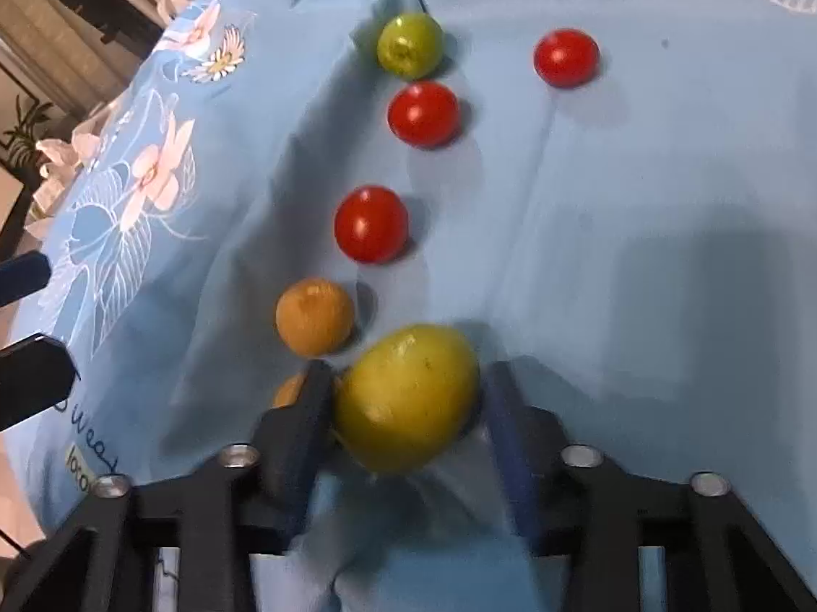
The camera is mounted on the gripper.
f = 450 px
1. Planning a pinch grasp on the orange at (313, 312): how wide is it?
1.1in
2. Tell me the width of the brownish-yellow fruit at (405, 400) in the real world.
1.6in
